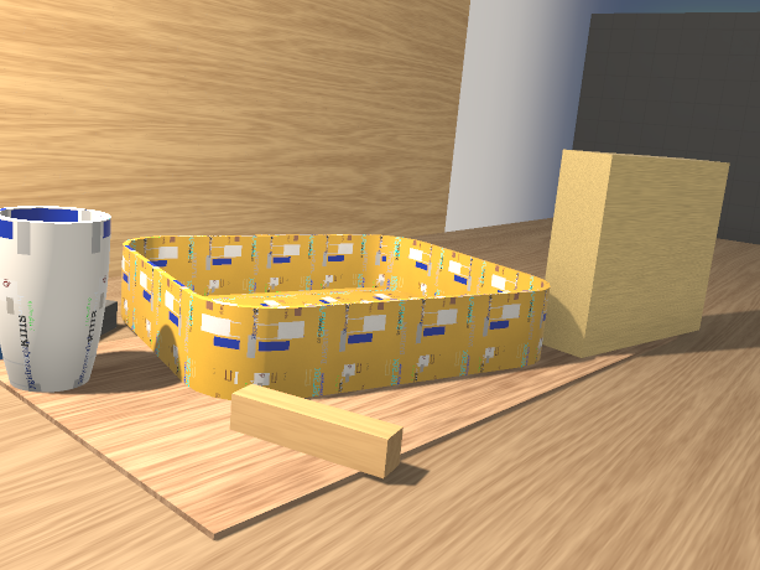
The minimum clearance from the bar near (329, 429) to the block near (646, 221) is 9.0 inches.
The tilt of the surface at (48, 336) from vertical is 7°.
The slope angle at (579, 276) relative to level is 90°.
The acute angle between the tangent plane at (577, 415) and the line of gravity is 90°.
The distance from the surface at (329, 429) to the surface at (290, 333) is 2.9 inches.
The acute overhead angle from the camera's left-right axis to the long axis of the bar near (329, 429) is 25°.
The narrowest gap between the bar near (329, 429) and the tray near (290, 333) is 0.8 inches.
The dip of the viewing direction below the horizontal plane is 13°.
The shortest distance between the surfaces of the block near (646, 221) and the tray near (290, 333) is 0.5 inches.
